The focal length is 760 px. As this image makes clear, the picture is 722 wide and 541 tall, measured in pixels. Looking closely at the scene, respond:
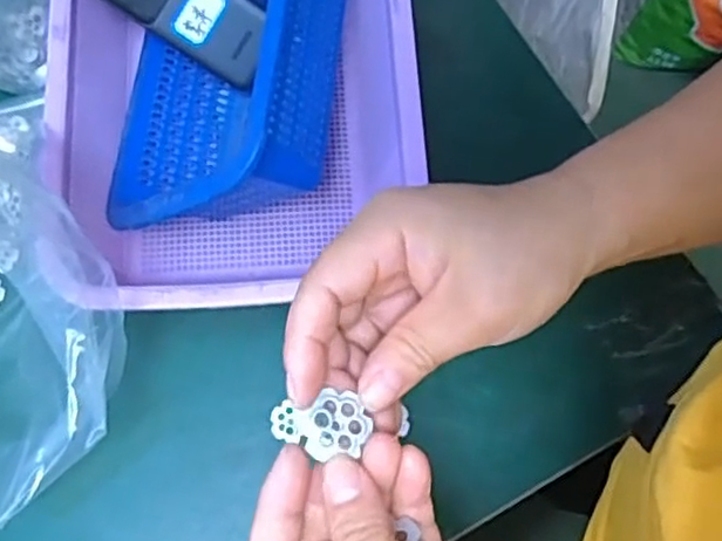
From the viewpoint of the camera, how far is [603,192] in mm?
275

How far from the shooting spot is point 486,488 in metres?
0.470

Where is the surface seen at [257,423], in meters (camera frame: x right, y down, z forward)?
(-0.067, 0.098, 0.485)

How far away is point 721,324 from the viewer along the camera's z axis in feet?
1.627

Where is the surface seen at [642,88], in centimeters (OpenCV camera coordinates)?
(47.3, -30.6, 129.8)

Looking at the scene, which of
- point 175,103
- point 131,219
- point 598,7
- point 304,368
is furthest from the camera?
point 598,7

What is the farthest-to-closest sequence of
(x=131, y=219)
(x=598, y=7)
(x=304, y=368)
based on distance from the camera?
1. (x=598, y=7)
2. (x=131, y=219)
3. (x=304, y=368)

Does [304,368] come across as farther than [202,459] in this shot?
No

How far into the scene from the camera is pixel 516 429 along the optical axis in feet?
1.593

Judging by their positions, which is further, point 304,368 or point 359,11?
point 359,11

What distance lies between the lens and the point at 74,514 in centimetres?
45.1

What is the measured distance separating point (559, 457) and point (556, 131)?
0.223 metres

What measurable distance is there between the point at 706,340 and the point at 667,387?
39mm

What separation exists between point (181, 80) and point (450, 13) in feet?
0.658

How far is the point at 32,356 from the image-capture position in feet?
1.514

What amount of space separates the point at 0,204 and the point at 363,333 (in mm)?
331

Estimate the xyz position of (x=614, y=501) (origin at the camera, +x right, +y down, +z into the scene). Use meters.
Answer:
(0.146, 0.133, 0.444)

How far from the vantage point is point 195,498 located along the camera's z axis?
1.508 ft

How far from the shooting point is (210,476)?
18.37 inches

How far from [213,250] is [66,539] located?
0.198 metres

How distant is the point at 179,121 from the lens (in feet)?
1.691

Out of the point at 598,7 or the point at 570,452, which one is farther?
the point at 598,7

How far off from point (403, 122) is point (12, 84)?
0.904ft
